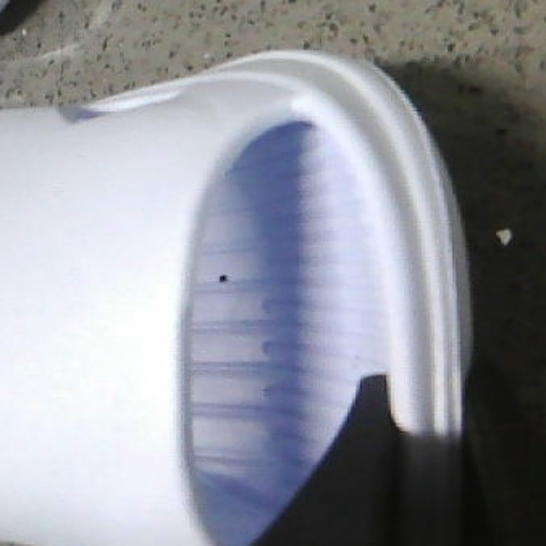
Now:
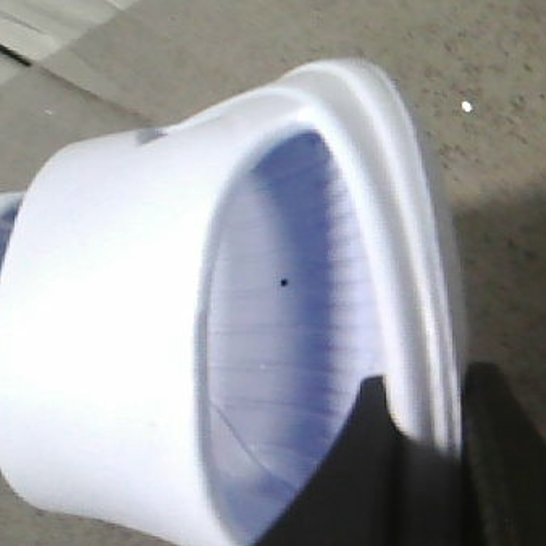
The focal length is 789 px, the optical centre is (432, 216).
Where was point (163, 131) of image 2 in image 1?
moved
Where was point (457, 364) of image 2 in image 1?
moved
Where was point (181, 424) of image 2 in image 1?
moved
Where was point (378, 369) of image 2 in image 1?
moved
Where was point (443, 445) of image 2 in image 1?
moved
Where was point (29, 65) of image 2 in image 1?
out of view
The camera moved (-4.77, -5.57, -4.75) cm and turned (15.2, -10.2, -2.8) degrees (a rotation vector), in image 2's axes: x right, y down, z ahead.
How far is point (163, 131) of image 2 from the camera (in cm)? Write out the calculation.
Match in image 1: it moved, so can't triangulate
Estimated depth ≈ 14.3 cm
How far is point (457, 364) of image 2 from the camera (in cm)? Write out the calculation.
Match in image 1: it moved, so can't triangulate
Estimated depth ≈ 10.0 cm
